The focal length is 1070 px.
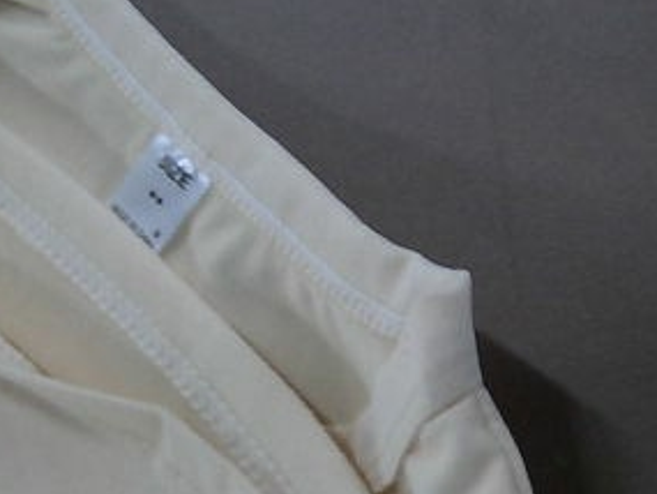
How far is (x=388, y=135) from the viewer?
9.20 inches

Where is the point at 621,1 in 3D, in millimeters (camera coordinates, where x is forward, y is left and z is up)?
(214, -59, 49)

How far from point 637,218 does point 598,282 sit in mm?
15

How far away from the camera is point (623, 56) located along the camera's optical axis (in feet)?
0.700

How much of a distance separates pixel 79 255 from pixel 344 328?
0.062 m

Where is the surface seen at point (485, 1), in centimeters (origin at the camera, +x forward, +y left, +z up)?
(22.7, -3.3, 5.1)

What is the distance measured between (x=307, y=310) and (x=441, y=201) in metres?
0.038

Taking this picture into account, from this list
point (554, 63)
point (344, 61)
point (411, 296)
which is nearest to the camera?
point (411, 296)

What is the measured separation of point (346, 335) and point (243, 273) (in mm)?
27

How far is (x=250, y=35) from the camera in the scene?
0.250 metres

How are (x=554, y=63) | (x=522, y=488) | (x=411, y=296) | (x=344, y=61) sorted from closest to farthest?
(x=522, y=488) → (x=411, y=296) → (x=554, y=63) → (x=344, y=61)

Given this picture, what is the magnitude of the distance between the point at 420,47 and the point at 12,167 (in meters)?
0.093

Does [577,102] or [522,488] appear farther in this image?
[577,102]

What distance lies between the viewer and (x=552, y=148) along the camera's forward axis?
0.218 meters

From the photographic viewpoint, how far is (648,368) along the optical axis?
20.6 cm

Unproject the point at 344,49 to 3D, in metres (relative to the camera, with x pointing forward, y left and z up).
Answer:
(0.240, -0.004, 0.043)

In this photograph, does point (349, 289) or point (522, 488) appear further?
point (349, 289)

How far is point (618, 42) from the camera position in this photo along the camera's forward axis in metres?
0.214

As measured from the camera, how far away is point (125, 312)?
22.6cm

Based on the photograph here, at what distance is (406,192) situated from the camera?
0.758 ft

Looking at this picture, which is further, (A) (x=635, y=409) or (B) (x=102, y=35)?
(B) (x=102, y=35)

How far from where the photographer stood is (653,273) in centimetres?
20.7
